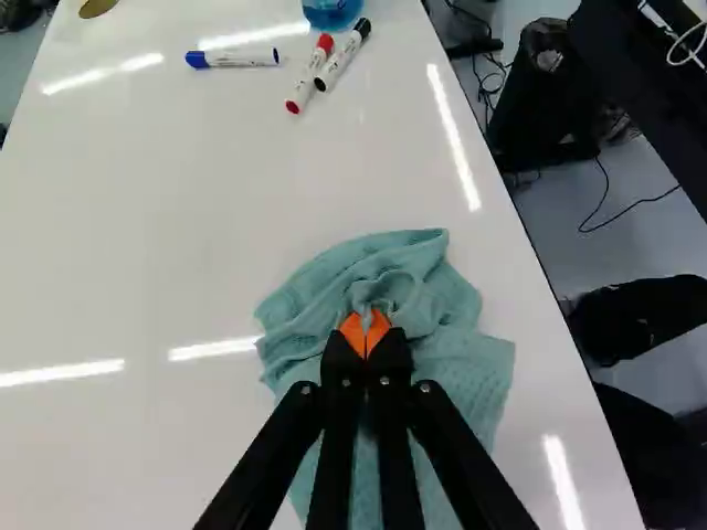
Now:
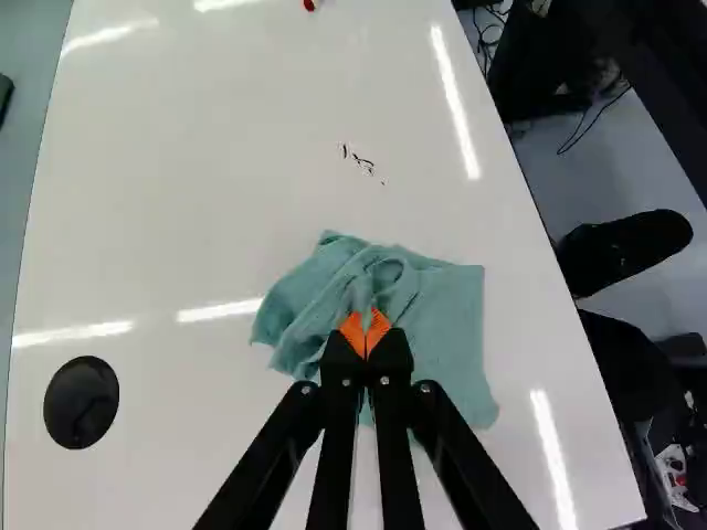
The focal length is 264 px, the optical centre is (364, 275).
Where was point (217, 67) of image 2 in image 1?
[173, 188]
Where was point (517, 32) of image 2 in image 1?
[521, 86]
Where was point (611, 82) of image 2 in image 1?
[620, 130]
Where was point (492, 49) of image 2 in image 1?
[493, 97]
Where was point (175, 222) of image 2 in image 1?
[98, 426]
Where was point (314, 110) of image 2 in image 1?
[293, 254]
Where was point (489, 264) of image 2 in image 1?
[539, 511]
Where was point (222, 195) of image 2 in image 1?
[163, 385]
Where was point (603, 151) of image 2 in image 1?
[614, 202]
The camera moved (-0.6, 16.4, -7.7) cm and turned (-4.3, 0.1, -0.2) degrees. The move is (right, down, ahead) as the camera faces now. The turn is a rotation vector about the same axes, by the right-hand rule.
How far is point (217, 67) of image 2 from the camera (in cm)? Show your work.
Match in image 1: (173, 188)
Lens distortion: small
Corrected for the turn = (173, 188) rotated by (4.3, -0.1, 0.2) degrees = (167, 165)
Parallax in y = 165 - 67 = 98 px
Pixels from centre = 165 - 275 = -110 px
Depth = (focal length * move down - pixels from centre * move ahead) / parallax = (264 * 16.4 - (-110) * (-7.7)) / 98 = (4329.6 - 847) / 98 = 3482.6 / 98 = 35.5 cm
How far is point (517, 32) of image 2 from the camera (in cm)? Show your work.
Match in image 1: (521, 86)
Lens distortion: too large to triangulate
Depth: about 94.6 cm
